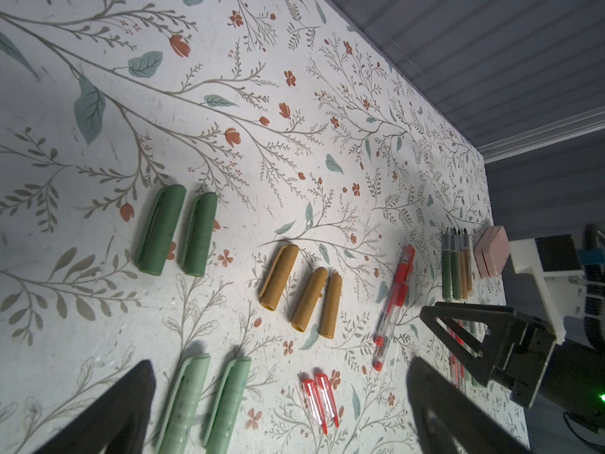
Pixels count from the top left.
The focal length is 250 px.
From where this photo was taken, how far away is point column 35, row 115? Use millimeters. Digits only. 126
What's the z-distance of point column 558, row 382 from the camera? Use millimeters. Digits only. 238
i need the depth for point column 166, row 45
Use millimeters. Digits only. 182
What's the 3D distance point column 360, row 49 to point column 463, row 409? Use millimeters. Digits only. 429
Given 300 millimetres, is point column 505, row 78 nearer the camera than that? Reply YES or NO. NO
